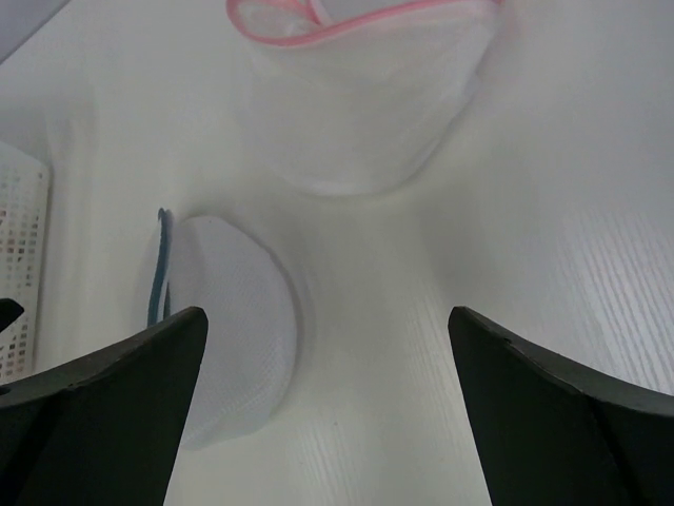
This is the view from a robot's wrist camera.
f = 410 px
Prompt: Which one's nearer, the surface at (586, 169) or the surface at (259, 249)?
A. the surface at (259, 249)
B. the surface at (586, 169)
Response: B

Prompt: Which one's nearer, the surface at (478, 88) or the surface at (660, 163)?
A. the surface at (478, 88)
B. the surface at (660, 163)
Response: B

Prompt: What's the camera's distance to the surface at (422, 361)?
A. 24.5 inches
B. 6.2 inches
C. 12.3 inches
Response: C

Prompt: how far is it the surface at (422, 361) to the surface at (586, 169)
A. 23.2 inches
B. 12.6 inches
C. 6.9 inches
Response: C

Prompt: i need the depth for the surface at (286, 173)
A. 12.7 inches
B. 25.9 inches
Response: A

